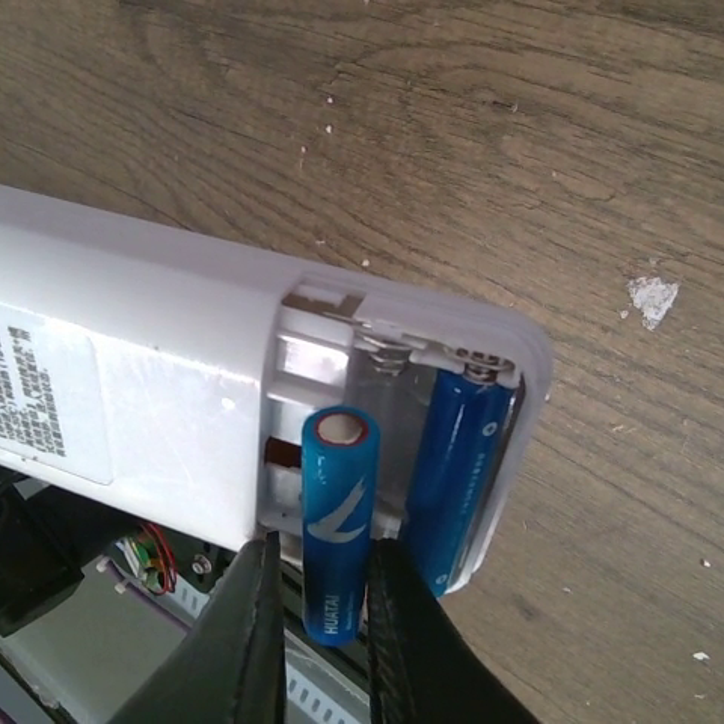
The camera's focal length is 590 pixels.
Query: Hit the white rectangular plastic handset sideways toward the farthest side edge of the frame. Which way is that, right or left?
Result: right
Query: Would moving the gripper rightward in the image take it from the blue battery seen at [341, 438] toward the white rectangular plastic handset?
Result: no
